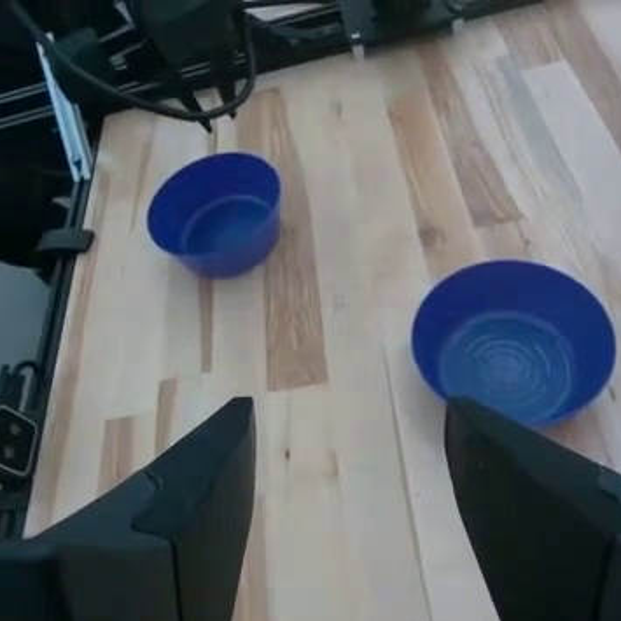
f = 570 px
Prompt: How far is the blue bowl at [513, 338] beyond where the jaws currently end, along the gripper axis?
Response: About 263 mm along the axis.

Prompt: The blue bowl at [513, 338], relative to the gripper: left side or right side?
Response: It's right for the blue bowl at [513, 338].

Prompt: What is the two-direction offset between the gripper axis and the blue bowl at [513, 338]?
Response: Move 138 mm right and 94 mm down.

